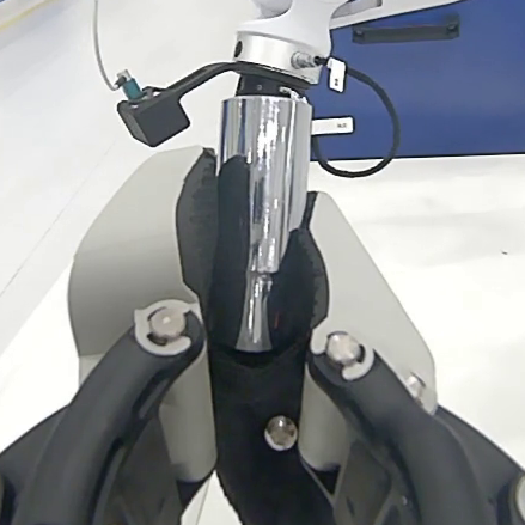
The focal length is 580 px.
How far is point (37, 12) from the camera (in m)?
4.819
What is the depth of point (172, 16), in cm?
415.3
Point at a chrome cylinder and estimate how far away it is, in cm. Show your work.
Location: (267, 130)
Endpoints: (254, 351), (267, 94)
Size in pixels = √((267 − 254)² + (351 − 94)²) = 257 px
Real size ≈ 5.6 cm
Depth = focal length × real size / size in pixels = 580 × 5.6 / 257 = 12.6 cm
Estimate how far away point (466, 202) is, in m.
0.689
